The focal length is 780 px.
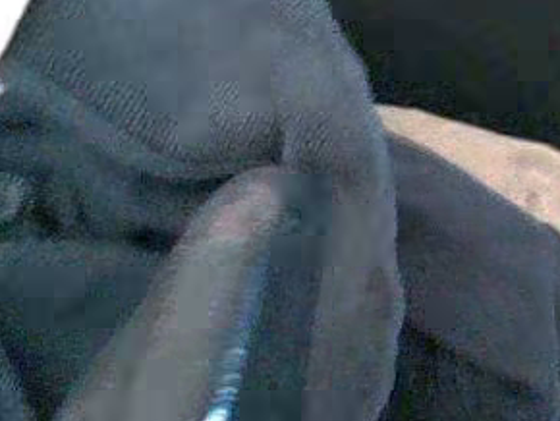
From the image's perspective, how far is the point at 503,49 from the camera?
33.2 cm

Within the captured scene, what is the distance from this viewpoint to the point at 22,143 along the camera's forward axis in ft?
0.463

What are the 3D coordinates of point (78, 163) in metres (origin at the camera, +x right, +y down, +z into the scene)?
(-0.033, -0.008, 0.138)

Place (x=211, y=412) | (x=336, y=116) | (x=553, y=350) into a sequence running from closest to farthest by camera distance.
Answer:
(x=211, y=412) < (x=336, y=116) < (x=553, y=350)

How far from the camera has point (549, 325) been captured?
0.636ft

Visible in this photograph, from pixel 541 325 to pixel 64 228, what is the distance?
118 millimetres

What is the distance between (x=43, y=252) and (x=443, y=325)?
0.316 feet

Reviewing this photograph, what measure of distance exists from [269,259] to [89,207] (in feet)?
0.234

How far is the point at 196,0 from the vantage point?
129 millimetres

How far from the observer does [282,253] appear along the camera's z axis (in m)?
0.078

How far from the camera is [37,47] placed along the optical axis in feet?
0.446

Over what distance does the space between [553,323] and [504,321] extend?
0.61 inches

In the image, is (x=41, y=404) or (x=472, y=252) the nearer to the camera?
(x=41, y=404)

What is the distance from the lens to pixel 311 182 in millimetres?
100

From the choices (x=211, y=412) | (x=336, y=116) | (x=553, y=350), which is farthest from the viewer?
(x=553, y=350)

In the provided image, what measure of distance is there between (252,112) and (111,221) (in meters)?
0.033

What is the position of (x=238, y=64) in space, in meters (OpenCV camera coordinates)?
(-0.006, -0.023, 0.124)

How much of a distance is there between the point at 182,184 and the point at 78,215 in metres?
0.022

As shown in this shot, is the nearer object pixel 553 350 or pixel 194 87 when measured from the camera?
pixel 194 87

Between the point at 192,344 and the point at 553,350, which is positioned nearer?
the point at 192,344

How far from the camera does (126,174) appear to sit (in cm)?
13.4

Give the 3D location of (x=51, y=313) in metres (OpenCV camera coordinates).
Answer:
(-0.036, 0.017, 0.133)

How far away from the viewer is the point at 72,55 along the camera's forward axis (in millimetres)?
134
